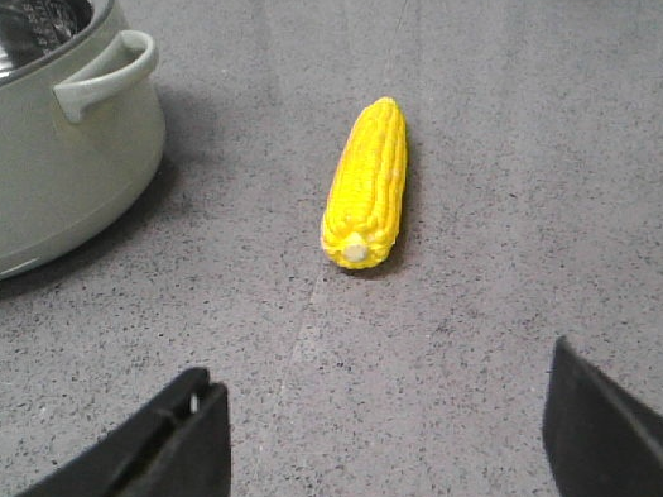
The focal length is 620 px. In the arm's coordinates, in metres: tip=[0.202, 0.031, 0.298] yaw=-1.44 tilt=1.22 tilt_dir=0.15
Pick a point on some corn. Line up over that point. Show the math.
Corn: pixel (365, 200)
Going straight down, the gripper lands: below the image
Gap right in the image ≈ -0.017 m
Gap up in the image ≈ 0.236 m
Image right, in the arm's axes = (cos(yaw), sin(yaw)) = (cos(-1.44), sin(-1.44)) = (0.130, -0.991)
Image up, in the arm's axes = (-sin(yaw), cos(yaw)) = (0.991, 0.130)
Move = gap right × image right + gap up × image up = -0.017 × (0.130, -0.991) + 0.236 × (0.991, 0.130) = (0.232, 0.048) m
Goal = tip + move = (0.202, 0.031) + (0.232, 0.048) = (0.434, 0.079) m
Distance to move = √(0.232² + 0.048²) = 0.237 m
Already lined up (within 0.02 m)? 0.237 ≥ 0.02, so no
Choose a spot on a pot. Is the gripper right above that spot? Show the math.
Pot: pixel (67, 119)
Going straight down, the gripper lands: below the image
Gap right in the image ≈ -0.184 m
Gap up in the image ≈ 0.252 m
Image right, in the arm's axes = (cos(yaw), sin(yaw)) = (cos(-1.44), sin(-1.44)) = (0.130, -0.991)
Image up, in the arm's axes = (-sin(yaw), cos(yaw)) = (0.991, 0.130)
Move = gap right × image right + gap up × image up = -0.184 × (0.130, -0.991) + 0.252 × (0.991, 0.130) = (0.226, 0.215) m
Goal = tip + move = (0.202, 0.031) + (0.226, 0.215) = (0.428, 0.246) m
Distance to move = √(0.226² + 0.215²) = 0.312 m
Lined up (within 0.02 m)? 0.312 ≥ 0.02, so no
